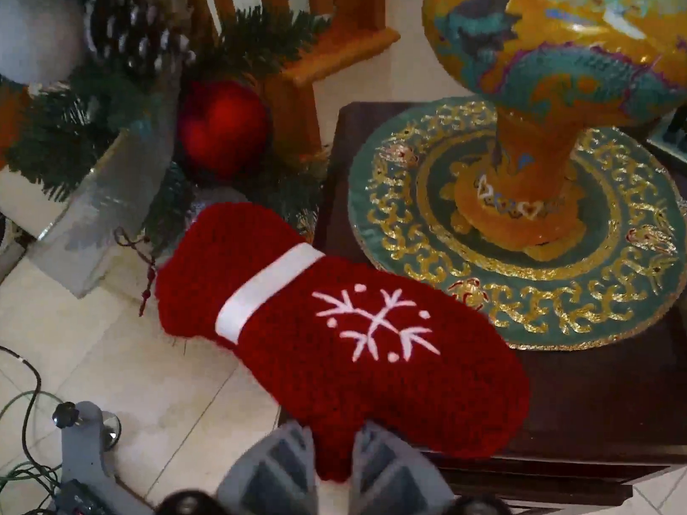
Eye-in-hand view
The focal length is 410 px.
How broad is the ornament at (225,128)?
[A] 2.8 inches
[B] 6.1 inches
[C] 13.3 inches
[A]
